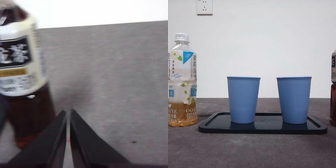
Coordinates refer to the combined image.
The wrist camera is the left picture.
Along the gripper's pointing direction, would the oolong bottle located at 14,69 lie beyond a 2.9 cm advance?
yep
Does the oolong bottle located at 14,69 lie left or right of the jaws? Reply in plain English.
The lateral correction needed for the oolong bottle located at 14,69 is to the left.
